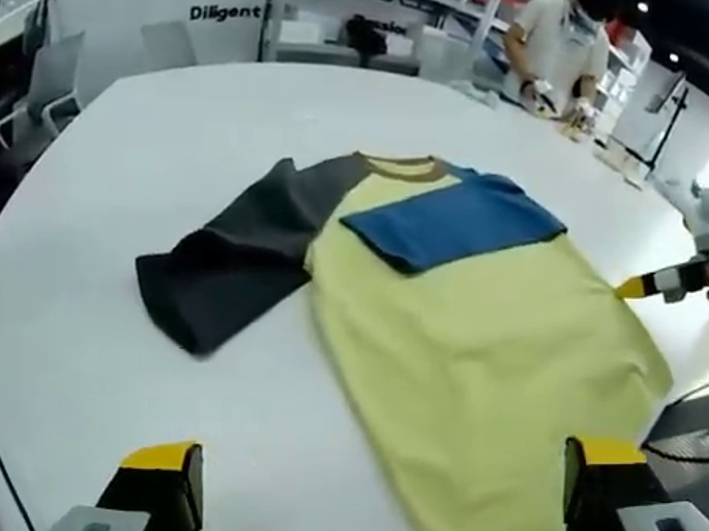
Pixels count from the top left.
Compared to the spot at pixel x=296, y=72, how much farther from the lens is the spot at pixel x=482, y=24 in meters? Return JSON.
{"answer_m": 1.078}
